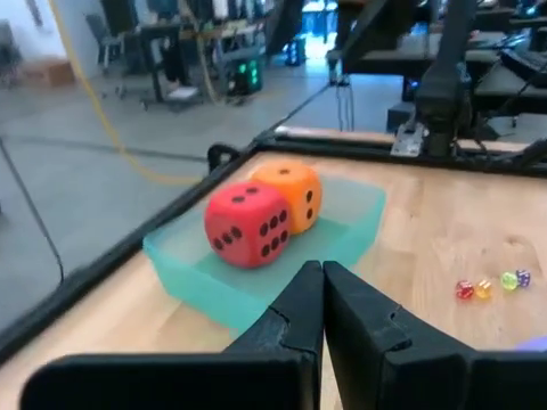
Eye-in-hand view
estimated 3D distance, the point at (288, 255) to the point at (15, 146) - 409 cm
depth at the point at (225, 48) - 466 cm
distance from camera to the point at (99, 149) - 341 cm
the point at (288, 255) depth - 47 cm
